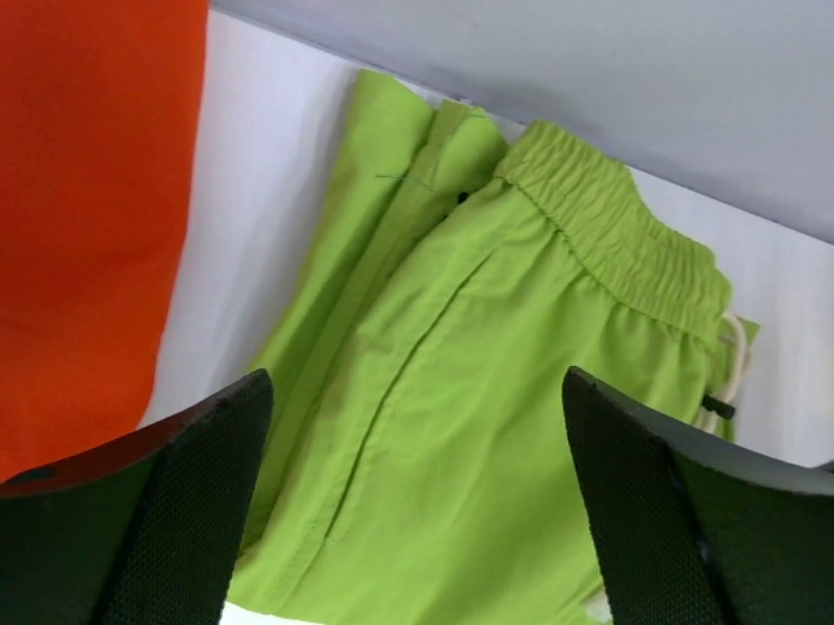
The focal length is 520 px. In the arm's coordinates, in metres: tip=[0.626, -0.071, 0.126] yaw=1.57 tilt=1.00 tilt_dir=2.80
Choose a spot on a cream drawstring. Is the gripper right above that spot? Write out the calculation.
Cream drawstring: pixel (739, 335)
Going straight down, the gripper lands at: (340, 349)
Gap right in the image ≈ 0.245 m
Gap up in the image ≈ 0.000 m
Image right, in the arm's axes = (cos(yaw), sin(yaw)) = (cos(1.57), sin(1.57)) = (0.001, 1.000)
Image up, in the arm's axes = (-sin(yaw), cos(yaw)) = (-1.000, 0.001)
Move = gap right * image right + gap up * image up = 0.245 * (0.001, 1.000) + 0.000 * (-1.000, 0.001) = (0.000, 0.245) m
Target = tip + move = (0.626, -0.071) + (0.000, 0.245) = (0.626, 0.174) m
Distance to move = sqrt(0.000^2 + 0.245^2) = 0.245 m
Lined up (within 0.02 m)? 0.245 >= 0.02, so no
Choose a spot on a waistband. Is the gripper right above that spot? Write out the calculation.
Waistband: pixel (653, 267)
Going straight down, the gripper lands at: (340, 349)
Gap right in the image ≈ 0.185 m
Gap up in the image ≈ 0.041 m
Image right, in the arm's axes = (cos(yaw), sin(yaw)) = (cos(1.57), sin(1.57)) = (0.001, 1.000)
Image up, in the arm's axes = (-sin(yaw), cos(yaw)) = (-1.000, 0.001)
Move = gap right * image right + gap up * image up = 0.185 * (0.001, 1.000) + 0.041 * (-1.000, 0.001) = (-0.041, 0.185) m
Target = tip + move = (0.626, -0.071) + (-0.041, 0.185) = (0.585, 0.114) m
Distance to move = sqrt((-0.041)^2 + 0.185^2) = 0.189 m
Lined up (within 0.02 m)? 0.189 >= 0.02, so no
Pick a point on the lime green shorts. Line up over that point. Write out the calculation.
Lime green shorts: pixel (478, 266)
Going straight down, the gripper lands at: (340, 349)
Gap right in the image ≈ 0.065 m
Gap up in the image ≈ 0.037 m
Image right, in the arm's axes = (cos(yaw), sin(yaw)) = (cos(1.57), sin(1.57)) = (0.001, 1.000)
Image up, in the arm's axes = (-sin(yaw), cos(yaw)) = (-1.000, 0.001)
Move = gap right * image right + gap up * image up = 0.065 * (0.001, 1.000) + 0.037 * (-1.000, 0.001) = (-0.037, 0.065) m
Target = tip + move = (0.626, -0.071) + (-0.037, 0.065) = (0.589, -0.006) m
Distance to move = sqrt((-0.037)^2 + 0.065^2) = 0.075 m
Lined up to begin with (within 0.02 m)? 0.075 >= 0.02, so no
